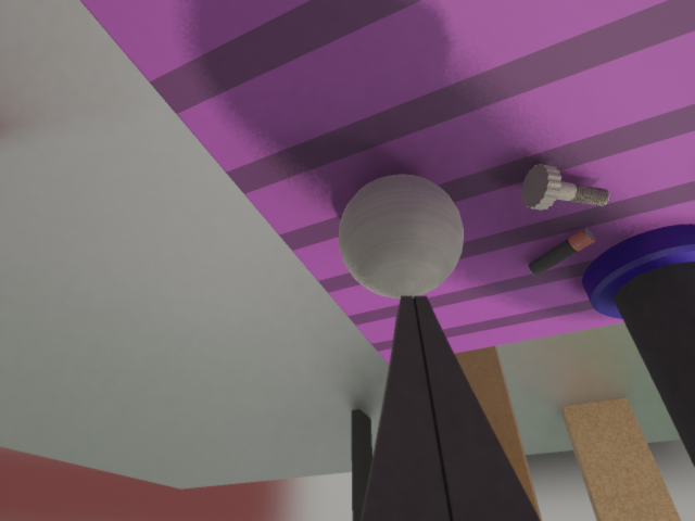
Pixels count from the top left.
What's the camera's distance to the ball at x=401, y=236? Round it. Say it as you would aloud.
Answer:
seven inches
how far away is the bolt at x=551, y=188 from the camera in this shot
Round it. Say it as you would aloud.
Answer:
eight inches
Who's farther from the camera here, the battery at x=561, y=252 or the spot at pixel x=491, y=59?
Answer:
the battery at x=561, y=252
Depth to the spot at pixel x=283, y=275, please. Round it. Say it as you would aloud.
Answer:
sixty-five inches
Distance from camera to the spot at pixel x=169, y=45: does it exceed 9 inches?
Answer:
no
